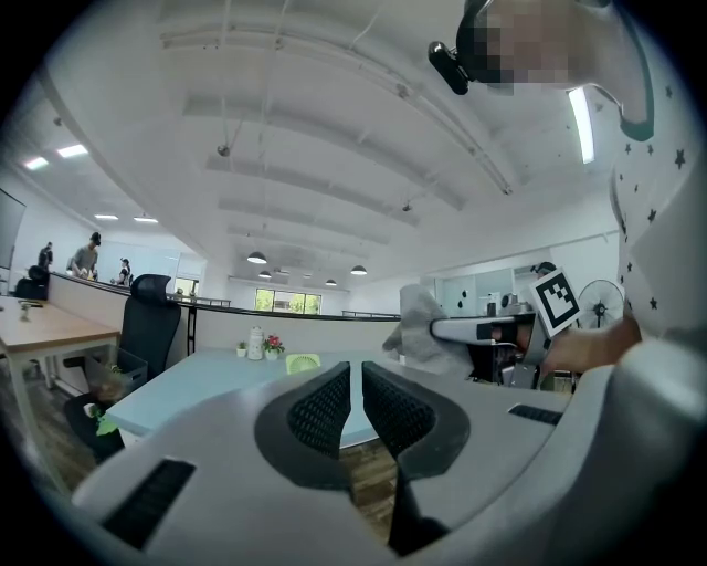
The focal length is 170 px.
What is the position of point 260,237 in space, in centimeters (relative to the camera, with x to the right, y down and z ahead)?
(-299.2, -139.8, 478.1)

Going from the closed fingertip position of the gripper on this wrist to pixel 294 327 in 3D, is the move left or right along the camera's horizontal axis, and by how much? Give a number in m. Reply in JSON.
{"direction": "left", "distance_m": 0.412}

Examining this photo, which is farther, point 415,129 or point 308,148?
point 308,148

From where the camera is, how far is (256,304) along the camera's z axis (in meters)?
5.31

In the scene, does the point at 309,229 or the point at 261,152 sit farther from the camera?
the point at 309,229

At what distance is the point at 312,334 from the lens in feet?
3.62

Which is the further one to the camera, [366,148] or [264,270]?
[264,270]

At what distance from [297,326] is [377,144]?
2.92m

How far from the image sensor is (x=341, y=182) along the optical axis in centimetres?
333.5

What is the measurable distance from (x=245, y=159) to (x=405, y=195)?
3.46m

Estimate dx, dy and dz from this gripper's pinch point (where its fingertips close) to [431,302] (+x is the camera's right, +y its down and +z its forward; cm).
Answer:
(9.8, -2.4, 10.8)

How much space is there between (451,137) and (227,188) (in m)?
4.55

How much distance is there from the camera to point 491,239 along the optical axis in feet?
9.40

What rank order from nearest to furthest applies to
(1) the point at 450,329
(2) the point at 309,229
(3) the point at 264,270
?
(1) the point at 450,329 < (2) the point at 309,229 < (3) the point at 264,270

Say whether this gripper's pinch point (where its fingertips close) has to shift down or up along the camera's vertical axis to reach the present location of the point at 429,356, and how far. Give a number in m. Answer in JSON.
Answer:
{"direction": "down", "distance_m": 0.046}

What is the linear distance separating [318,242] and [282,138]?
12.000ft

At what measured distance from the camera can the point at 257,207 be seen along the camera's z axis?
154.20 inches

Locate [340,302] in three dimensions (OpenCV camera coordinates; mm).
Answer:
(-547, 817, 6414)

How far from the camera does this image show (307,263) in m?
6.44

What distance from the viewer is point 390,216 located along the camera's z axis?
4.16 meters

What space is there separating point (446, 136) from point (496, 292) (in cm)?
426.4

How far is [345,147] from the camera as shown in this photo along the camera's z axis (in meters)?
2.15

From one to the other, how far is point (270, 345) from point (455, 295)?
228.16 inches

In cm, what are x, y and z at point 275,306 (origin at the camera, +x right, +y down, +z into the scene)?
(-276.4, 89.0, 547.5)

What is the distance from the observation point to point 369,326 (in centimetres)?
132.2

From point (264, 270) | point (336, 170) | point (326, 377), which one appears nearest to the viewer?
point (326, 377)

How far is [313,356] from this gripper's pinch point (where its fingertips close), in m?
0.59
